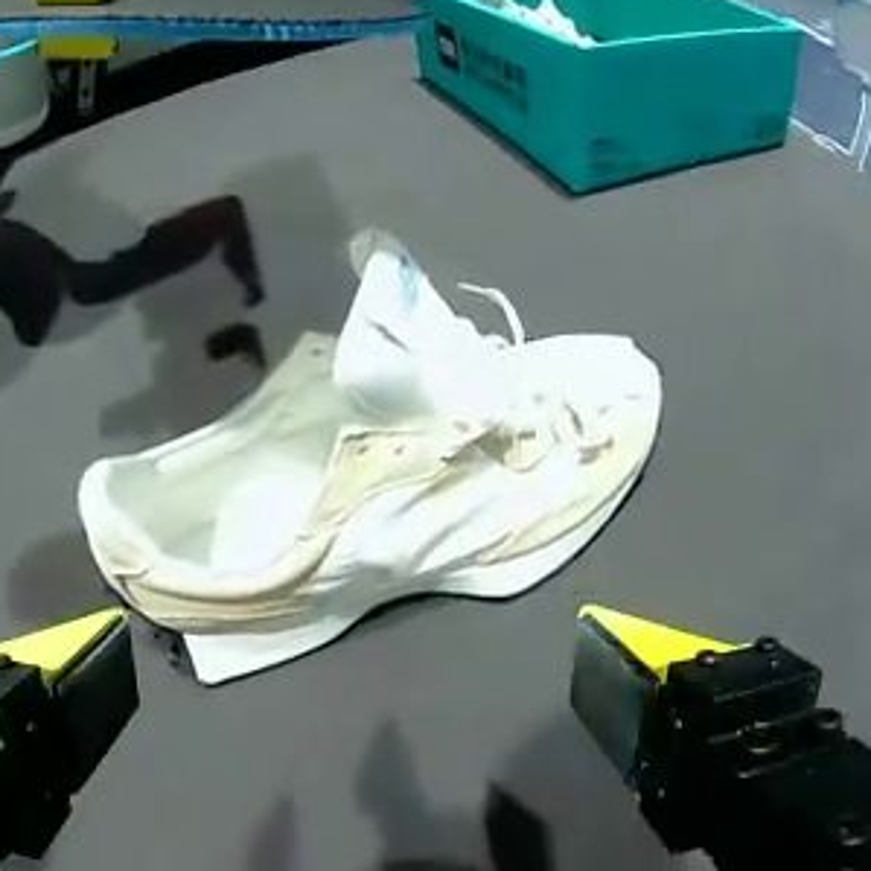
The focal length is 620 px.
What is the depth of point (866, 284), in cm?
36.6
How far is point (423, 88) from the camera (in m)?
0.71
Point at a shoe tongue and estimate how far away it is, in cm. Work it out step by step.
Location: (403, 348)
Edge pixels: (396, 420), (419, 267)
Size in pixels = sqrt((419 - 396)**2 + (420 - 267)**2) = 155 px
Physical size ~ 5.6 cm
Distance from the camera = focal length * physical size / size in pixels = 620 * 5.6 / 155 = 22.4 cm
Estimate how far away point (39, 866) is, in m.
0.22
